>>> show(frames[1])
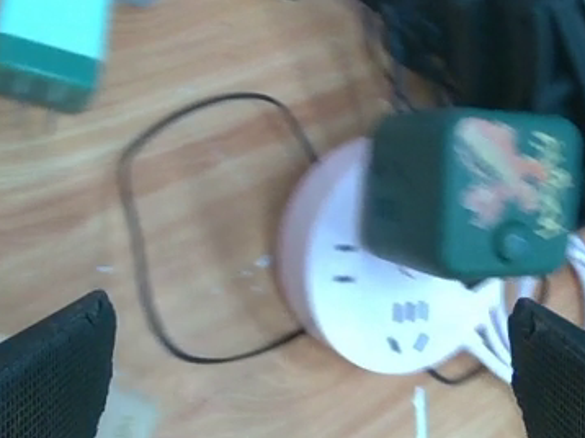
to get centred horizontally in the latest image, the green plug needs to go left.
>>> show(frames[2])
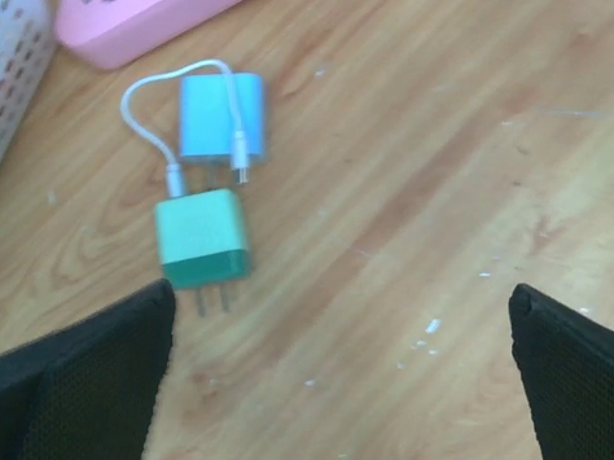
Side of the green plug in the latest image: left.
